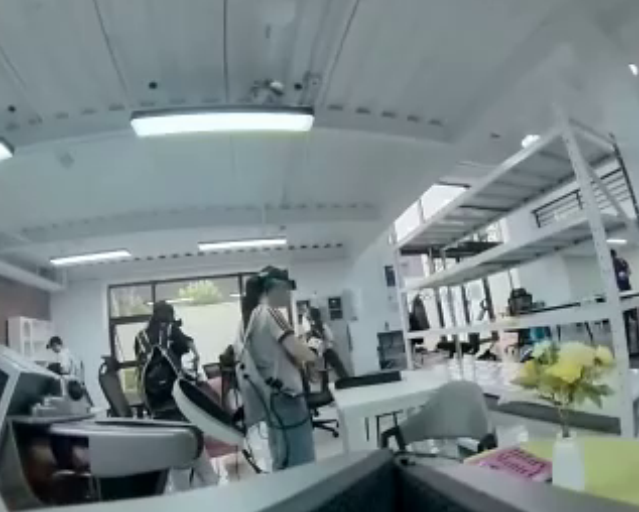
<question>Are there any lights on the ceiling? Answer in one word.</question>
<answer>Yes</answer>
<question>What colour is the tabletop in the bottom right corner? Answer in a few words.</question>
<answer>Yellow-green</answer>
<question>Find the depth of the point at (198, 144). No need to be exact. Use a full sentence.</question>
<answer>Seen from the camera, the point at (198, 144) lies at a depth of 2.7 meters.</answer>
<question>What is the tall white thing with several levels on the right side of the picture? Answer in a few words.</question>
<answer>A metal shelving rack</answer>
<question>Distance of the point at (605, 99) from the lens? No need to be exact. Use a full sentence.</question>
<answer>The distance between the camera and the point at (605, 99) comes out to 1.1 meters.</answer>
<question>Camera-to-flowers at (563, 373) range? No need to be exact. Use a full sentence.</question>
<answer>Measured from the camera, the flowers at (563, 373) are 0.4 meters away.</answer>
